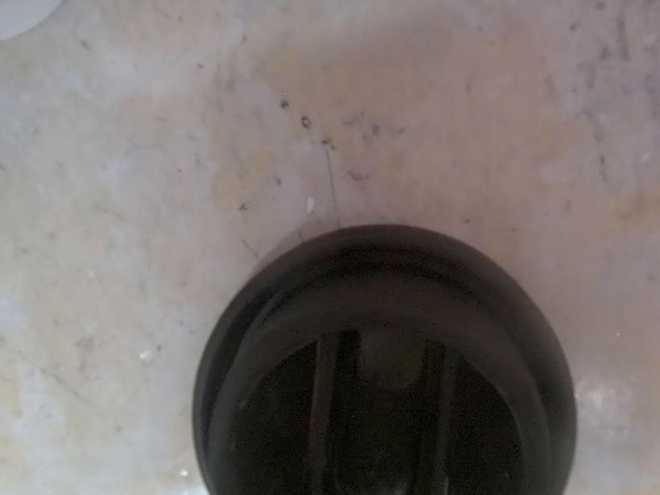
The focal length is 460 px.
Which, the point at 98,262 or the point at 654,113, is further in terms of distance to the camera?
the point at 98,262

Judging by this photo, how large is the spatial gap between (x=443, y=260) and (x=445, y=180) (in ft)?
0.06

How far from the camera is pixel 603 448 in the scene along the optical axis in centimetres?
10.2

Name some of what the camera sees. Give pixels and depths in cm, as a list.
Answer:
- black lid (382, 421): 10.4 cm

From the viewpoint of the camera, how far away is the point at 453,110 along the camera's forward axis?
0.329 feet

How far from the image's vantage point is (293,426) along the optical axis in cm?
10.2

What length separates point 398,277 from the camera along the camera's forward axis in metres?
0.10

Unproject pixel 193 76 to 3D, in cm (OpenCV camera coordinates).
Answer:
(-2.8, -3.4, 11.0)

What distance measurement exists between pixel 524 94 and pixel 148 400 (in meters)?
0.11

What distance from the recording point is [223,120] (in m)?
0.11

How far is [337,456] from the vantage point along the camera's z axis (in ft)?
0.34

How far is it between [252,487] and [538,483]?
0.202ft

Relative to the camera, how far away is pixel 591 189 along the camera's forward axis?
0.10m

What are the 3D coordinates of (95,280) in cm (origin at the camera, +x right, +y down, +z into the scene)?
(-5.4, 0.8, 11.9)

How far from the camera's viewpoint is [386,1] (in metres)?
0.10

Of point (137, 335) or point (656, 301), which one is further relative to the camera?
point (137, 335)

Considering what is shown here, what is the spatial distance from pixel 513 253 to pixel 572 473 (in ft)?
0.18
